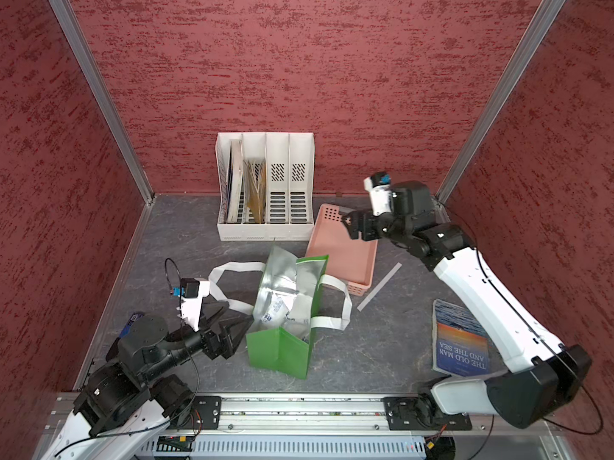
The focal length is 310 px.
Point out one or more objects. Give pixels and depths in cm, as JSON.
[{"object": "white magazine file organizer", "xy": [267, 192], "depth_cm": 122.1}, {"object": "books in file organizer", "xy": [241, 173], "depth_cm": 95.6}]
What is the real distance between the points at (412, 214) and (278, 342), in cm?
39.9
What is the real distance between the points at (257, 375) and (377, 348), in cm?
34.0
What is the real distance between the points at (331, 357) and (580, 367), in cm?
54.3
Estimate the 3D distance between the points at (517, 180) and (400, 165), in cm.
37.6
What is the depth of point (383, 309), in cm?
93.3
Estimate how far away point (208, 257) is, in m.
1.047
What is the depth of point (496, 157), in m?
0.965
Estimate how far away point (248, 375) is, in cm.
81.6
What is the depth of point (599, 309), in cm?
65.3
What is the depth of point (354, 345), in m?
0.866
